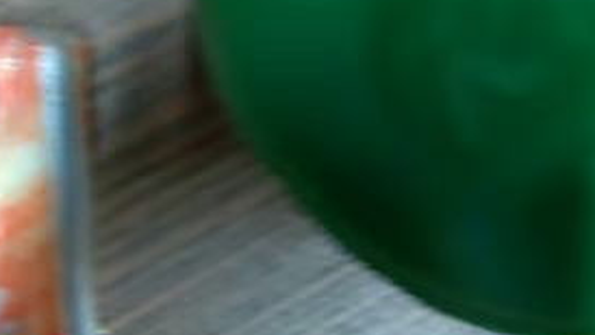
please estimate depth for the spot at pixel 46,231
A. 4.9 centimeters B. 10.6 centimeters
B. 10.6 centimeters

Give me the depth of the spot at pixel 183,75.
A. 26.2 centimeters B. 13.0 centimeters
B. 13.0 centimeters

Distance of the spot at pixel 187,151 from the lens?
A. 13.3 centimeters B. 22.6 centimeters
A. 13.3 centimeters

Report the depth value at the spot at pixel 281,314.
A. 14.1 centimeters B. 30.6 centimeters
A. 14.1 centimeters

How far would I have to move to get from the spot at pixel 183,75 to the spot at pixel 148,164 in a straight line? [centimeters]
1.8 centimeters

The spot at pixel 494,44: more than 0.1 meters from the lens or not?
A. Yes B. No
B. No

